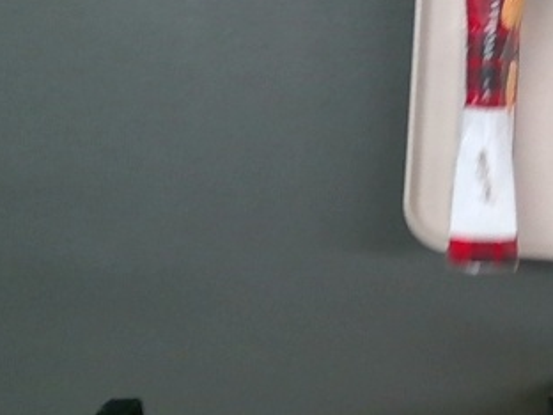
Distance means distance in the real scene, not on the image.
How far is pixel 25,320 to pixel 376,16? Approximately 35.9 cm.
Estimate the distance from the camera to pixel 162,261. Approximately 54.1 cm.
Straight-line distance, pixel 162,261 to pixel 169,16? Approximately 18.1 cm.
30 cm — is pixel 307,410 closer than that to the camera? No.
